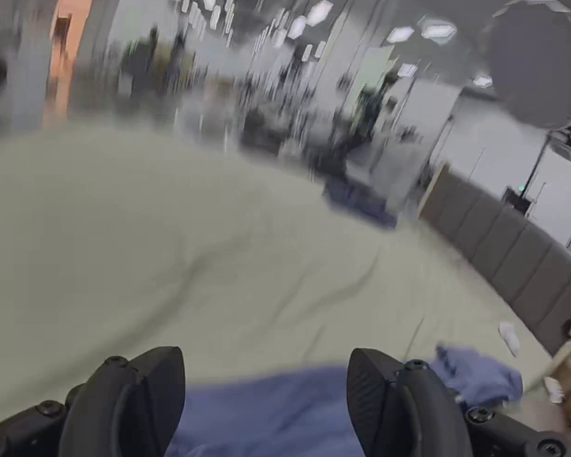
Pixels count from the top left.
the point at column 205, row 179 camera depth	72.9 centimeters
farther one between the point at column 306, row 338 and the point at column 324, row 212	the point at column 324, row 212
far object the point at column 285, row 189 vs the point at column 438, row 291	the point at column 285, row 189
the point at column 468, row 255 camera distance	114.1 centimeters
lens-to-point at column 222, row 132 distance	355.2 centimeters
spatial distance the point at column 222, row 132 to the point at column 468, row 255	336.8 centimeters
